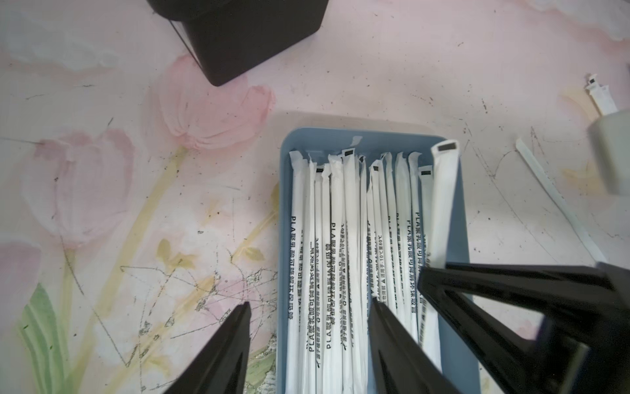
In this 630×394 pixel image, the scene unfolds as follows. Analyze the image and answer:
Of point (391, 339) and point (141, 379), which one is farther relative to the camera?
point (141, 379)

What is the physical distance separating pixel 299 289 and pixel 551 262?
1.046 ft

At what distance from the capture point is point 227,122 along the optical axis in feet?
0.762

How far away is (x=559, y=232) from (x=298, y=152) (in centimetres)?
35.0

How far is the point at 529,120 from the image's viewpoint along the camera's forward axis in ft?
0.994

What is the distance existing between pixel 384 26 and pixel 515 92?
0.205 m

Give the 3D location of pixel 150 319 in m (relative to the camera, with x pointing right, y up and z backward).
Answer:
(-0.144, -0.107, -0.197)

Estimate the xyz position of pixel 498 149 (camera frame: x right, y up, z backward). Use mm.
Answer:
(245, 53, -287)

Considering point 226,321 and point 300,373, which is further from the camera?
point 300,373

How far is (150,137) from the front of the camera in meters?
0.218

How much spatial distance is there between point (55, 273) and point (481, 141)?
1.538 ft

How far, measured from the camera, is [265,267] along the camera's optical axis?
0.220 meters

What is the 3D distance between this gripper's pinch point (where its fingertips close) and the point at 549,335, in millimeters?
111

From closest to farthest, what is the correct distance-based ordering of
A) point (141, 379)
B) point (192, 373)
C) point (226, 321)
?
1. point (192, 373)
2. point (226, 321)
3. point (141, 379)

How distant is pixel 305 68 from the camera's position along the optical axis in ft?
0.841

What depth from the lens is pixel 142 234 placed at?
8.09 inches

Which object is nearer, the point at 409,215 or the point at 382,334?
the point at 382,334

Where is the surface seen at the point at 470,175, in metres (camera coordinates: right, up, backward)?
(0.198, 0.020, -0.274)

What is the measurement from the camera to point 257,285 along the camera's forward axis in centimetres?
21.7

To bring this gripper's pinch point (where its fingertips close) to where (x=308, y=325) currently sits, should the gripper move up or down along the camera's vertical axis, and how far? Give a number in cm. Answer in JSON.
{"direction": "down", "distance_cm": 6.8}

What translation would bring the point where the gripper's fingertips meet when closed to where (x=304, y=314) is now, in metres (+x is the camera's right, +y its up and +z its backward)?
(-0.007, -0.055, -0.110)

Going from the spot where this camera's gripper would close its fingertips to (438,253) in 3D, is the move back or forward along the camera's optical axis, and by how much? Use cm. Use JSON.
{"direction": "forward", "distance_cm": 5.4}

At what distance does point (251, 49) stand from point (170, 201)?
0.159 metres

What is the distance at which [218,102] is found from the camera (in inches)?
9.19

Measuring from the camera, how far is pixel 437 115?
0.279 metres

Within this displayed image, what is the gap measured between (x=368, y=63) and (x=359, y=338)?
0.289 meters

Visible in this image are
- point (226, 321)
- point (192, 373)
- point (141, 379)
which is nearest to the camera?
point (192, 373)
